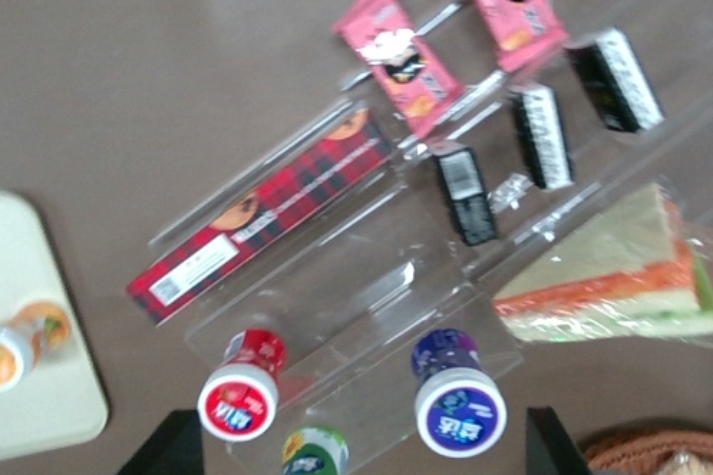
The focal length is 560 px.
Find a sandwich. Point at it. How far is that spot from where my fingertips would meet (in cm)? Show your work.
Where the fingertips would meet: pixel (368, 413), depth ≈ 15.5 cm
Sandwich: pixel (620, 283), depth ≈ 33.4 cm
Forward = object depth - fingertip depth = 33.4 - 15.5 = 17.9 cm
Right of the fingertips ≈ 14.1 cm
Down from the fingertips ≈ -1.7 cm
Distance = √(forward² + right² + down²) = √(17.9² + 14.1² + (-1.7)²) = 22.8 cm
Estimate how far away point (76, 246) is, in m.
0.533
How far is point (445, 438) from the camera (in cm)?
34.2
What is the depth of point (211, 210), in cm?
52.9
